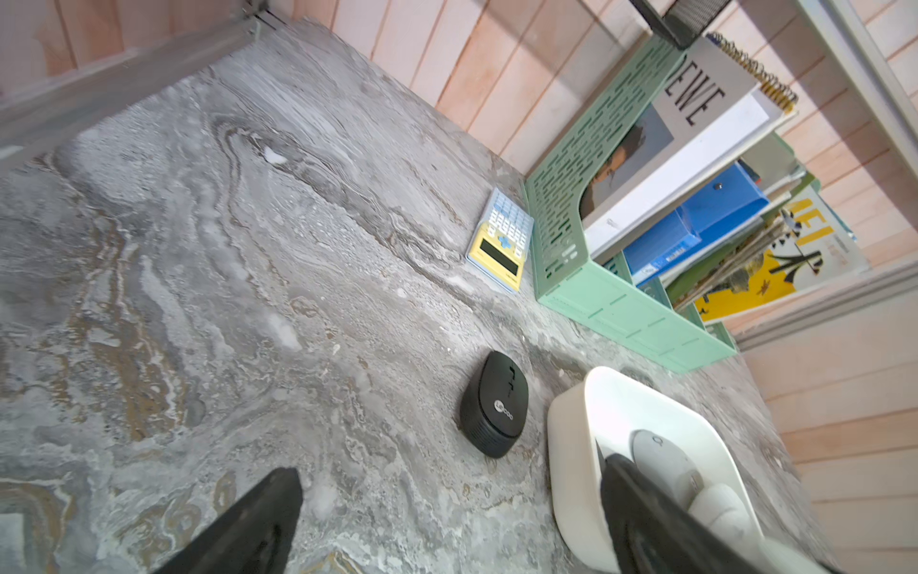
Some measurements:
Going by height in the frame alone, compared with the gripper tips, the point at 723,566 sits lower.
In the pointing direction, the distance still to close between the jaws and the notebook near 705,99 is 11.4 in.
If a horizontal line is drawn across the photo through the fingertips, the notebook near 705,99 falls above it.
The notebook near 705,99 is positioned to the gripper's right.
